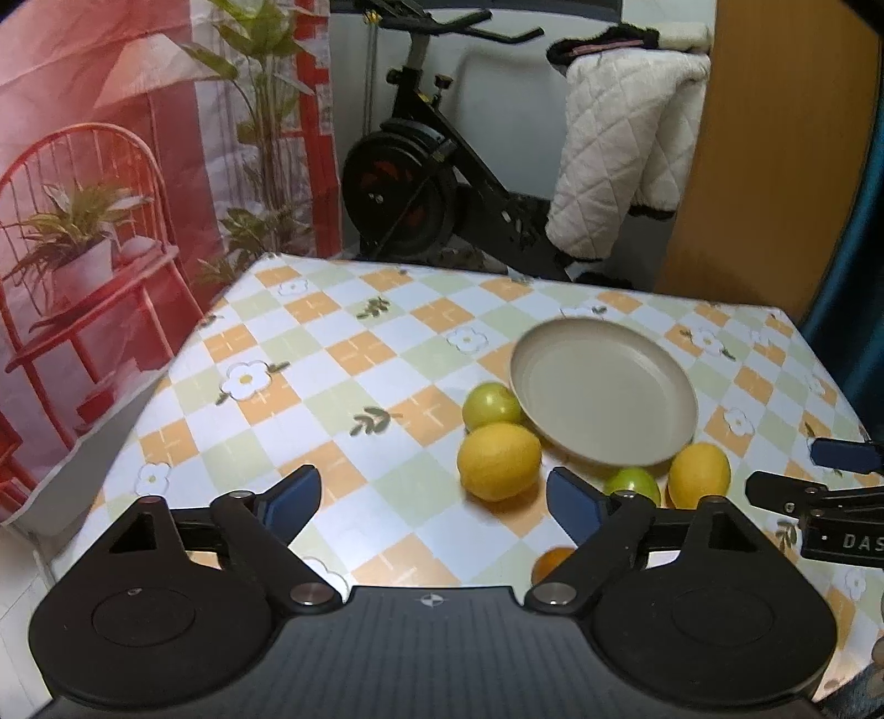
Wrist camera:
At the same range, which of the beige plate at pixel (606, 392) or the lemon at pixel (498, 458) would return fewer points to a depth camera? the lemon
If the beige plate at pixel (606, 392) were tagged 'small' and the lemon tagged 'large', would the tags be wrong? yes
